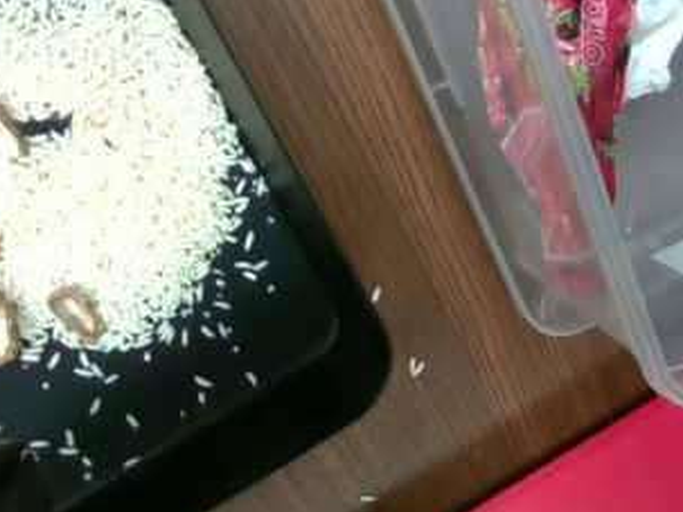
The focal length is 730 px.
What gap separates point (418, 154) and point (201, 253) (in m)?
0.088

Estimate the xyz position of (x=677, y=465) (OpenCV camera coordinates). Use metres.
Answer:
(0.161, 0.100, 0.342)

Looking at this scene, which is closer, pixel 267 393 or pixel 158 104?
pixel 158 104

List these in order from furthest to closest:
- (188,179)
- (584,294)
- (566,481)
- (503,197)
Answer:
(566,481) > (503,197) > (188,179) > (584,294)

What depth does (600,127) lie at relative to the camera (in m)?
0.256

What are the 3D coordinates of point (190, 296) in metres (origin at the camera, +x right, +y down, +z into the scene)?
(-0.054, 0.014, 0.270)

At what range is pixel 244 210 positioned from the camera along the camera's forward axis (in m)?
0.267

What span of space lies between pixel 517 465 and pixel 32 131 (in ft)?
0.774

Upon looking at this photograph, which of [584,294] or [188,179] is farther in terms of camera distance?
[188,179]

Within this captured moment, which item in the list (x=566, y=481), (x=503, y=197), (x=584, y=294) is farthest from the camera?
(x=566, y=481)

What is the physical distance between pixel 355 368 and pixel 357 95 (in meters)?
0.103

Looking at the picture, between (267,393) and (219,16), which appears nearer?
(219,16)

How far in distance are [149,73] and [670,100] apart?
0.675ft

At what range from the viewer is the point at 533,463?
325 mm

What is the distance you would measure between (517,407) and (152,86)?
0.197 metres

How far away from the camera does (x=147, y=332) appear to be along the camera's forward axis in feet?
0.885

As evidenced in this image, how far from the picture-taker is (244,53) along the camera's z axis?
0.838ft

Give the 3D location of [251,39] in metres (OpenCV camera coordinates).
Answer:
(-0.031, -0.075, 0.255)

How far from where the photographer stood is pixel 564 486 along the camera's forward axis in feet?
1.082

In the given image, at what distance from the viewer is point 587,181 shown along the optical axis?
185 mm

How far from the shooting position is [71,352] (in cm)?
26.5

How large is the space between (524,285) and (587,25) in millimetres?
106

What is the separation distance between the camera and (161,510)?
0.895ft
